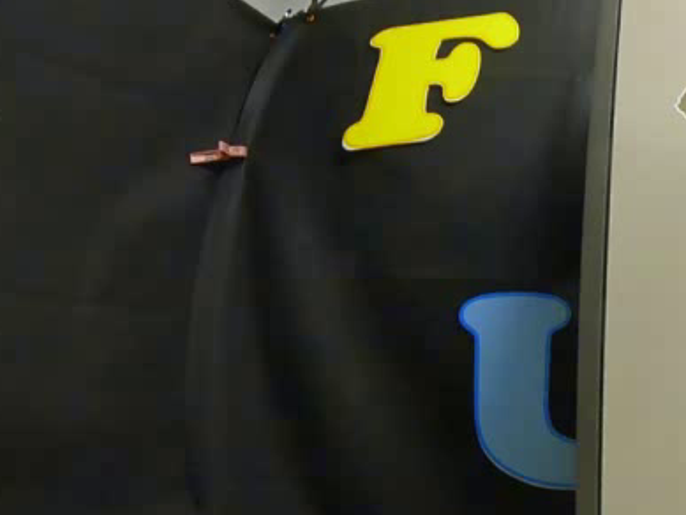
**Question:** Judging from the image, how far is the point at [445, 29] from the point at [261, 76] (meters)?
**Answer:** 0.360m

**Question:** What's the range from the camera to the point at [335, 238] (meters)?
**Answer:** 0.959m

**Question:** camera to the point at [261, 76] distance pls
I need it in meters.
**Answer:** 1.094m

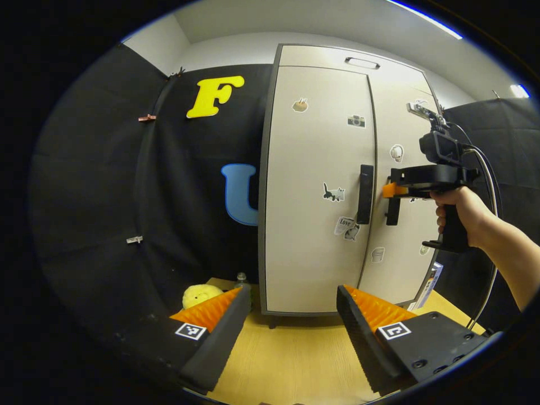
**Question:** Judging from the image, how far is the point at [299, 258] from the point at [391, 160] (meters)?
**Answer:** 0.367m

**Question:** What's the range from the camera to the point at [181, 243] (meters)?
**Answer:** 0.870m

**Question:** camera to the point at [299, 258] distance pls
I need it in meters.
**Answer:** 0.427m

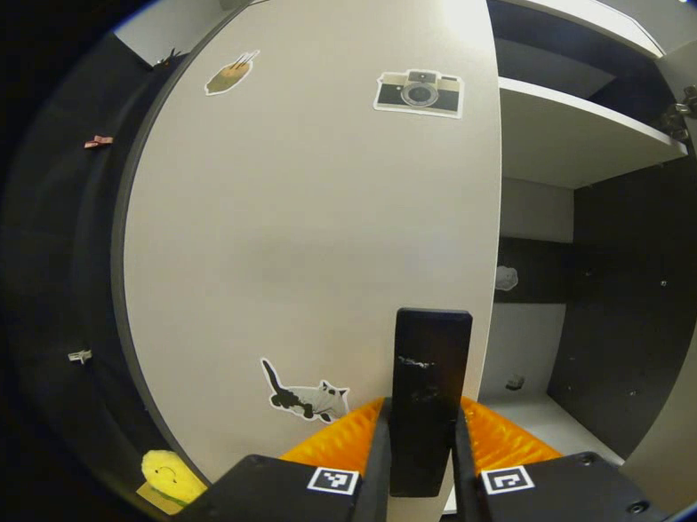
**Question:** Judging from the image, how far is the point at [329, 70] from the point at [405, 399] (meters)?
**Answer:** 0.215m

**Question:** What's the range from the camera to the point at [362, 229] (meters)?
**Answer:** 0.143m

**Question:** camera to the point at [515, 195] distance pls
I need it in meters.
**Answer:** 0.403m

